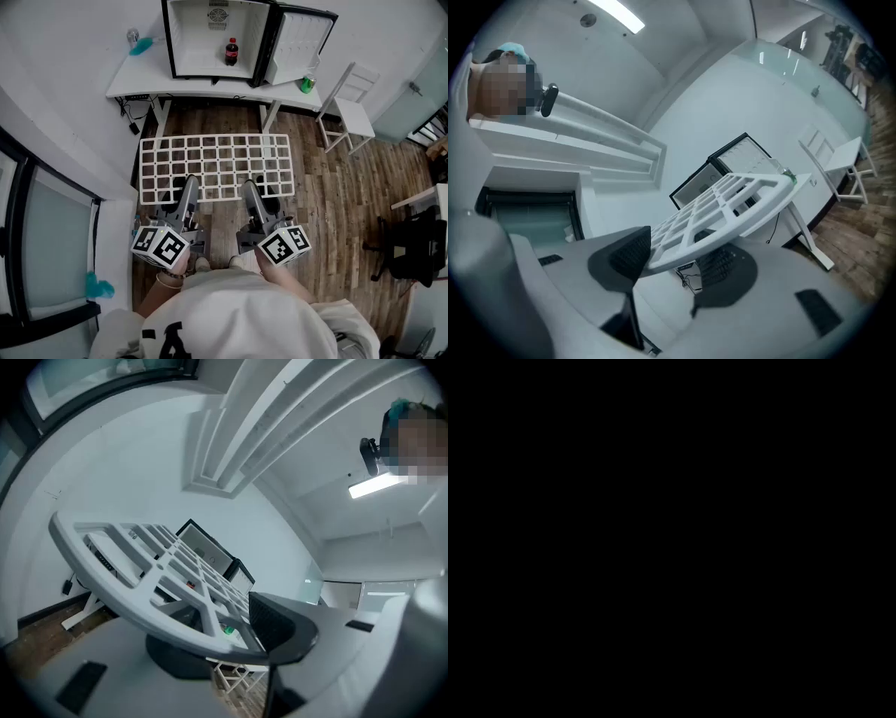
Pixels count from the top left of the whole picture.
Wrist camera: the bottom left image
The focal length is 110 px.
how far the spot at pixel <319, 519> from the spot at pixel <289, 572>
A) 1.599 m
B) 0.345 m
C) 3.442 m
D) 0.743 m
A
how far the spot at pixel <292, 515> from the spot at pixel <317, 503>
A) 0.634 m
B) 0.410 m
A
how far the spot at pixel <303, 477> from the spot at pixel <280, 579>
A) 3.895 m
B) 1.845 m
B
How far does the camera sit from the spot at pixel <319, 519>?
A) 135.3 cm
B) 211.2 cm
B
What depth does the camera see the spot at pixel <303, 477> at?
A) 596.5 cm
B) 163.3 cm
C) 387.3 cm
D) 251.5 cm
B
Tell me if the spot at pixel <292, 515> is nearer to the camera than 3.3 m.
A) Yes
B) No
A
